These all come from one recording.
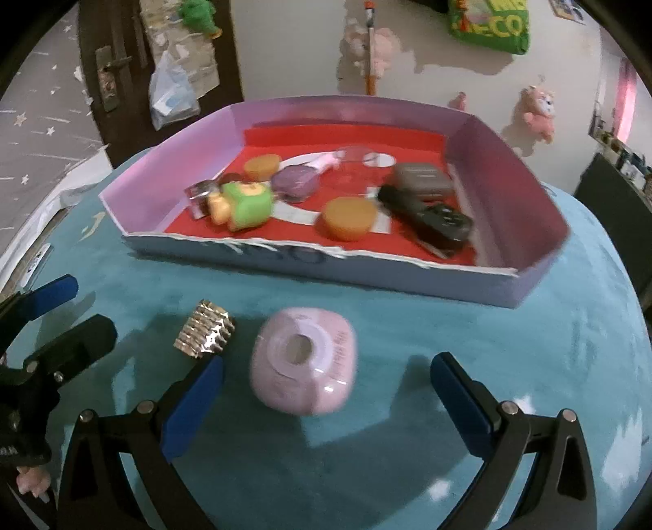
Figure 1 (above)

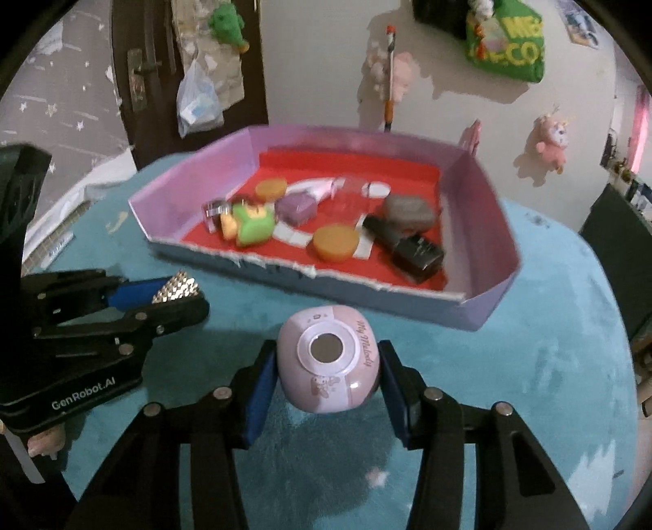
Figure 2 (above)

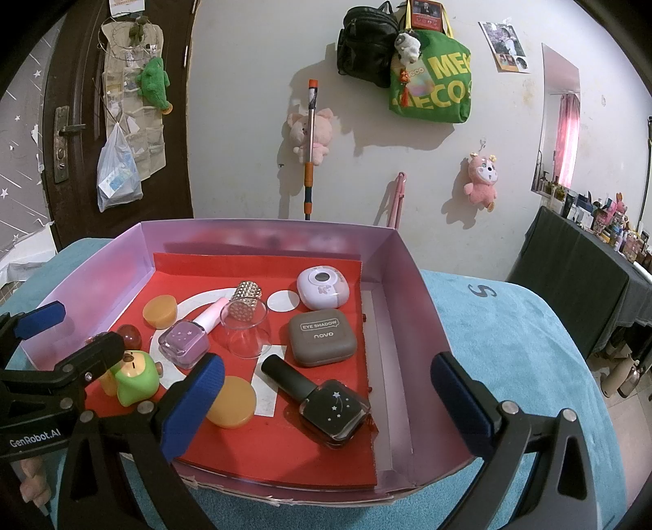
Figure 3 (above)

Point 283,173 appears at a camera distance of 106 centimeters.
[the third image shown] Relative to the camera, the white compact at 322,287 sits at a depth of 22 centimeters.
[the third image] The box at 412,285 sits 18 centimeters from the camera.
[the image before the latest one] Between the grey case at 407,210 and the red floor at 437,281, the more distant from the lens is the grey case.
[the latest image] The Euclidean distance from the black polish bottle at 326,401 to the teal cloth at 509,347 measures 20 centimeters.
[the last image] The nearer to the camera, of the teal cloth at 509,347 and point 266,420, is point 266,420.
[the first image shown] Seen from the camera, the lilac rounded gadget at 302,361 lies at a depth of 10 centimeters.
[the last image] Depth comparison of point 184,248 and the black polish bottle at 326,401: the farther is point 184,248.
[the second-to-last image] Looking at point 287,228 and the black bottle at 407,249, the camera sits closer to the black bottle at 407,249.
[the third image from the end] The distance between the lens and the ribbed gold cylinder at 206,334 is 12 centimeters.
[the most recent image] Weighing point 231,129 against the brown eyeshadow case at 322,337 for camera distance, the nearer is the brown eyeshadow case at 322,337.
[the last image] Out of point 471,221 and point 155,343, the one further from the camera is point 471,221.
